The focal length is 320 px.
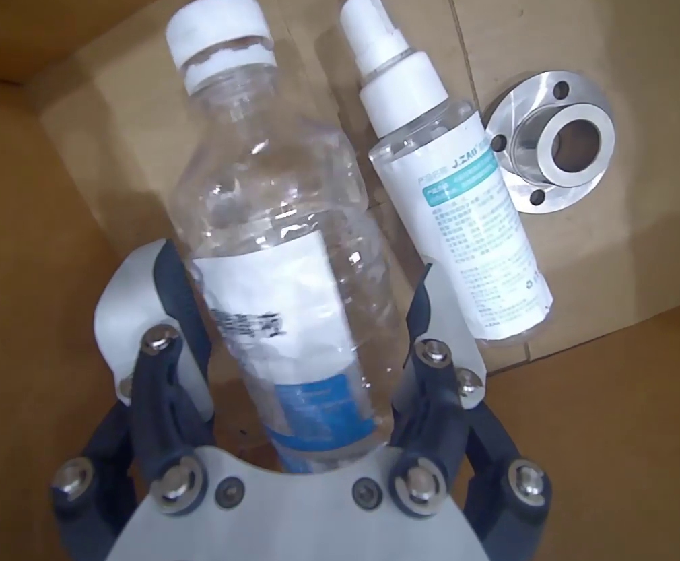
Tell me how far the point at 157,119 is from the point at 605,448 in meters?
0.220

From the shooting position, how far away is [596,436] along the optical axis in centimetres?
13.1

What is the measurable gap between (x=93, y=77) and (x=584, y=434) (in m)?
0.247

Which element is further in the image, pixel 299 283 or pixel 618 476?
pixel 618 476

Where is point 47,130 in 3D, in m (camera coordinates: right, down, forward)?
(-0.132, -0.067, 0.122)

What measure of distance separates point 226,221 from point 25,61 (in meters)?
0.119

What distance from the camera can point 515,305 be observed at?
130 millimetres

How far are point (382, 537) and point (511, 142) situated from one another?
0.466 feet

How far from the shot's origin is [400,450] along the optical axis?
0.067 m

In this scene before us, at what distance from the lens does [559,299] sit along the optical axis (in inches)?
6.72

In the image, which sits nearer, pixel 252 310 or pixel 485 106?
pixel 252 310

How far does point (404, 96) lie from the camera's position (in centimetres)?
11.0

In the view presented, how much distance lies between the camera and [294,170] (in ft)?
0.287

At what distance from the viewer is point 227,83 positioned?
0.269ft

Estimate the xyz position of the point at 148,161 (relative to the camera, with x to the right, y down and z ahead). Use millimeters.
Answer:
(-85, -53, 130)

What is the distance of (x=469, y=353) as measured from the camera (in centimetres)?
9.7

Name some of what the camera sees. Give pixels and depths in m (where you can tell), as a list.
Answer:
- round metal flange [551,143]: 0.126 m
- water bottle [267,210]
